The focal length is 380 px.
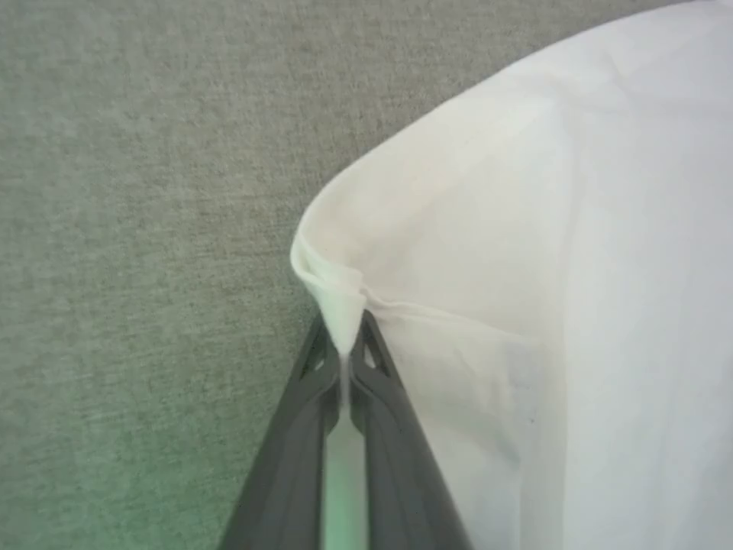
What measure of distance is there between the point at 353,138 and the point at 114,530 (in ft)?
0.366

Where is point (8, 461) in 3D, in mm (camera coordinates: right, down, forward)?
(-78, 41, 78)

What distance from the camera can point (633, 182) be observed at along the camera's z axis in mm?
130

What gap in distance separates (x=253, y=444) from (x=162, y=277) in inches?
1.79

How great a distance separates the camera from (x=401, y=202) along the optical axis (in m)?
0.108

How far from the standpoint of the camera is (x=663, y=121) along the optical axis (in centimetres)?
14.1

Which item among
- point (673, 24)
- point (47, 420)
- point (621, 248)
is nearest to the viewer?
point (47, 420)

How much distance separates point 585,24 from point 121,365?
188 millimetres

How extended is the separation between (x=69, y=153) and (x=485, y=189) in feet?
0.371

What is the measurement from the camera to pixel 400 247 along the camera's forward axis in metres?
0.106

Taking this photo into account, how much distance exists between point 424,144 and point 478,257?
0.122 ft

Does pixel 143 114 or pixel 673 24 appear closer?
pixel 143 114

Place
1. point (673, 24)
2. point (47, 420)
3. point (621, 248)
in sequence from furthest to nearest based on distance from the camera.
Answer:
point (673, 24) > point (621, 248) > point (47, 420)

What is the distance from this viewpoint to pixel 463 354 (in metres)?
0.104

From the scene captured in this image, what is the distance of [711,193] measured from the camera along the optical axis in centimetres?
14.0

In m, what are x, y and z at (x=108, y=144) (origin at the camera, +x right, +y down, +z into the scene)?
(-0.064, -0.032, 0.090)

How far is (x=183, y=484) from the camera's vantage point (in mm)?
86

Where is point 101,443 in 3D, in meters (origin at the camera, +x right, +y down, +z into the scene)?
(-0.059, 0.038, 0.082)

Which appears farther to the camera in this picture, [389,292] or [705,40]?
[705,40]

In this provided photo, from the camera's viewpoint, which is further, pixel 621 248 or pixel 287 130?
pixel 621 248

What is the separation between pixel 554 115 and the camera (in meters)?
0.120

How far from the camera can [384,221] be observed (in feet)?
0.346

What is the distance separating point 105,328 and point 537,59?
0.152m
